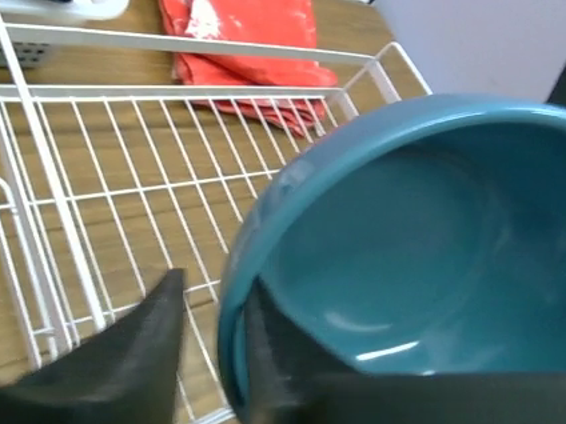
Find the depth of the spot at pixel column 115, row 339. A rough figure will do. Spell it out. ninety-one millimetres
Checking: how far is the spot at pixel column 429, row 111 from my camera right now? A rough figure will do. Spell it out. one hundred eighteen millimetres
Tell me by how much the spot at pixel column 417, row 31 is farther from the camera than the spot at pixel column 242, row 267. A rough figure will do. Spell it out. eight hundred seven millimetres
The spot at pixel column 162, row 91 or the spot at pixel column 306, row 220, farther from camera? the spot at pixel column 162, row 91
